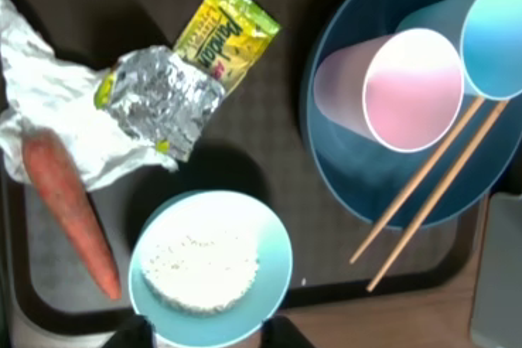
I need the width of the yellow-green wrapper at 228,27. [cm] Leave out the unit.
5.6

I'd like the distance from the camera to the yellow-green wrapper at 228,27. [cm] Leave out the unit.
33.4

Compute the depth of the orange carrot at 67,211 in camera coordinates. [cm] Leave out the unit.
30.4

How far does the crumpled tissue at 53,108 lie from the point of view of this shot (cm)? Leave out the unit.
30.0

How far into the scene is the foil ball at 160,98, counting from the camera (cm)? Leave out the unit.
30.6

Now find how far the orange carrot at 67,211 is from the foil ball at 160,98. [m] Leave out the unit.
0.097

